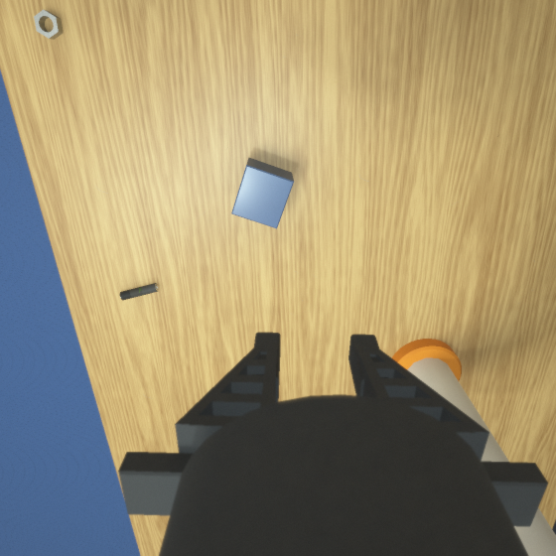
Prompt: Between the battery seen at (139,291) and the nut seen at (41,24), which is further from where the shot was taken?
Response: The battery.

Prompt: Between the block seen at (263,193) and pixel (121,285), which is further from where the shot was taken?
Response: Pixel (121,285).

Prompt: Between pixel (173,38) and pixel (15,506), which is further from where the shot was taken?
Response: Pixel (15,506).

